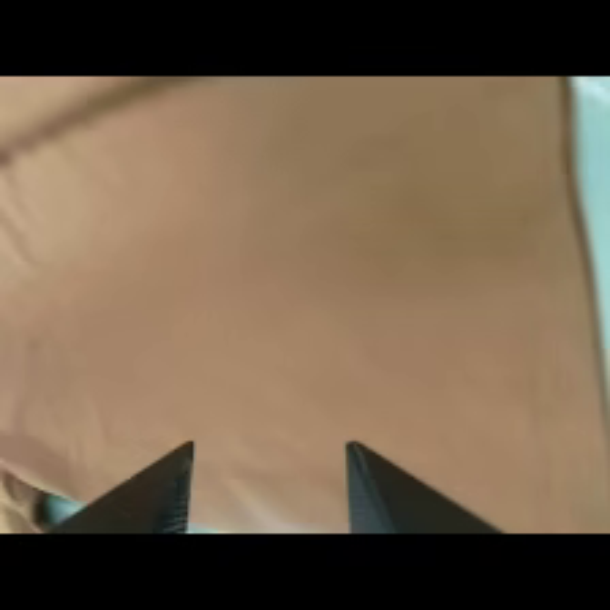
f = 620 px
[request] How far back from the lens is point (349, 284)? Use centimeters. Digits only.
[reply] 27.0
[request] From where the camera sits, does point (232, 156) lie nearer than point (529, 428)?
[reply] Nope.
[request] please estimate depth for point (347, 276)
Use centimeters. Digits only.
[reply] 27.0
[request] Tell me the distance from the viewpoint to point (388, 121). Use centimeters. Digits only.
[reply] 23.9
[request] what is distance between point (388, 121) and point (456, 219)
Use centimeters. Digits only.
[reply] 4.6
